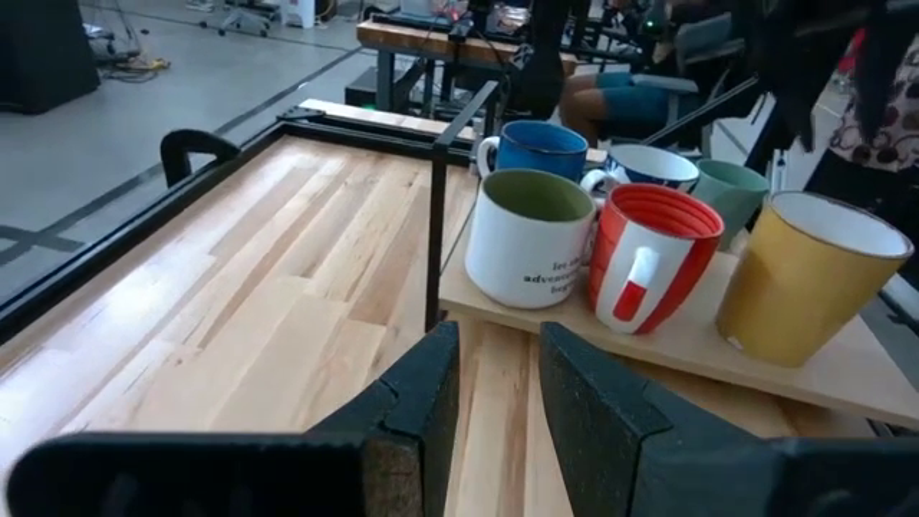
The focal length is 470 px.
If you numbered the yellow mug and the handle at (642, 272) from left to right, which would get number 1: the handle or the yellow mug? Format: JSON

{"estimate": "the handle"}

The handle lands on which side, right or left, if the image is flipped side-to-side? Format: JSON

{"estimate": "left"}

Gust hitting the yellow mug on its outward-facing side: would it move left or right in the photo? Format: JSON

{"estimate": "left"}

